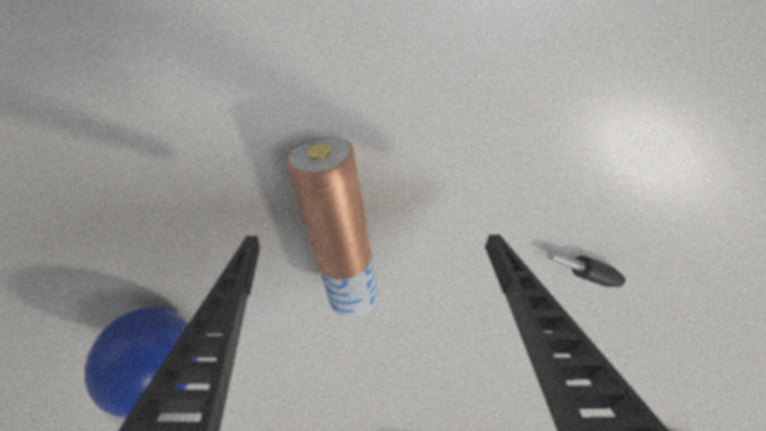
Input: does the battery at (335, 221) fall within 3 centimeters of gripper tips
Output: yes
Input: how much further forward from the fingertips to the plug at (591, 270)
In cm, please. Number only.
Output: 1.8
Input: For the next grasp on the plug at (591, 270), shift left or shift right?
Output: right
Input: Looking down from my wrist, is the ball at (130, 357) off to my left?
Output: yes
